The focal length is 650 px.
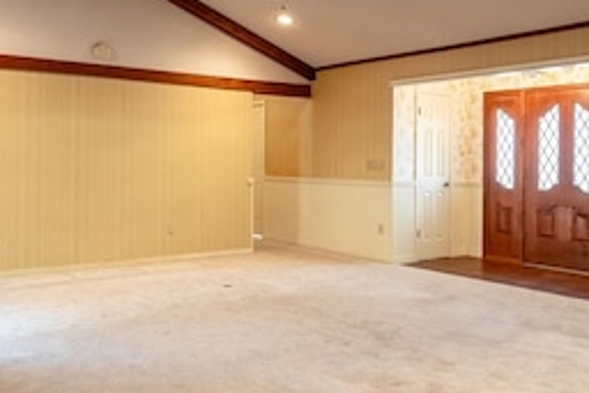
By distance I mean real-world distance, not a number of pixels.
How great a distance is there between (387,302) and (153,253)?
119 inches

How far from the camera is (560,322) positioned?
5.11 meters

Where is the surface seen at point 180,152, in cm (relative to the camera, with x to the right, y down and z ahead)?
(-139, -53, 757)

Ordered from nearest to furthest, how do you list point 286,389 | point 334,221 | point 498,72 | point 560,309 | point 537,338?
point 286,389
point 537,338
point 560,309
point 498,72
point 334,221

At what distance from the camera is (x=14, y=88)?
20.4 feet

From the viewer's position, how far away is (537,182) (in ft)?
26.2

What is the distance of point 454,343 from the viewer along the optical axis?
444 centimetres

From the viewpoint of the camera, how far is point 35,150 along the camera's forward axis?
21.1 feet

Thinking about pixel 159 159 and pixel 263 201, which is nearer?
pixel 159 159

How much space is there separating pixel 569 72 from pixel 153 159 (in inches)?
191

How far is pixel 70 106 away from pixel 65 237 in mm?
1395

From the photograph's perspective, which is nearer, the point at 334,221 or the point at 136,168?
the point at 136,168

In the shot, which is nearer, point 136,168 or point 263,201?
point 136,168

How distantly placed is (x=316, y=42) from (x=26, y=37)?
132 inches

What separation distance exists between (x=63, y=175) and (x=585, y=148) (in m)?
5.76

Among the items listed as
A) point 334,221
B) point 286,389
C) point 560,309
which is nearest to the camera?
point 286,389

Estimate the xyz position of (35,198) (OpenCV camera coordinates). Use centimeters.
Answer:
(-270, 2, 644)

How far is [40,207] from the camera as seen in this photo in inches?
255

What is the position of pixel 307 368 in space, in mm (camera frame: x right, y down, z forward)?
(51, 993, 3818)

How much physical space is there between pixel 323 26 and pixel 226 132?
1755 millimetres

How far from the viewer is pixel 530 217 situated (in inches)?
317

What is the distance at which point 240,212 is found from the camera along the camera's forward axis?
821cm

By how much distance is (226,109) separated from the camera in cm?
793
